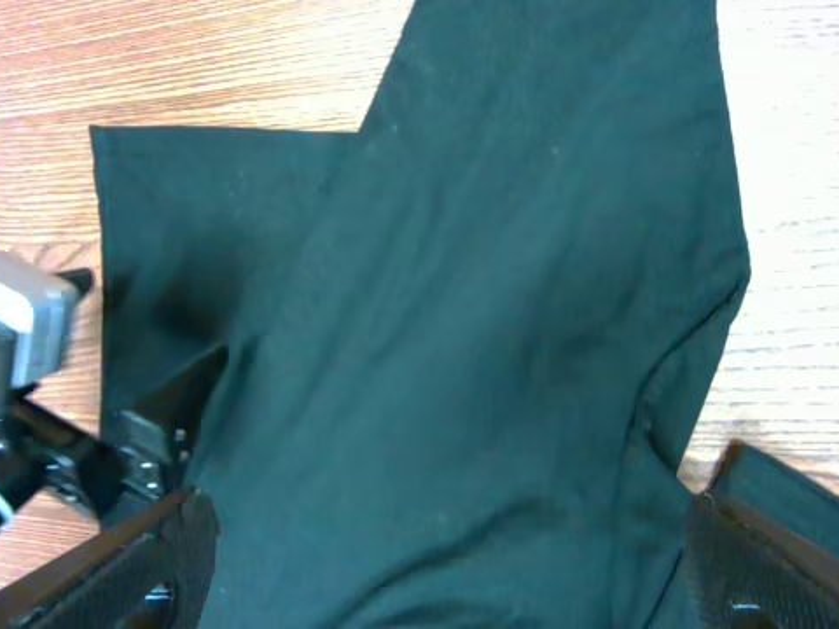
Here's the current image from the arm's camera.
[request] Is the black fabric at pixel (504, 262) sitting left or right of the fingertips?
[reply] right
[request] Report the depth value at the black fabric. Roughly is fine.
[reply] 31 centimeters
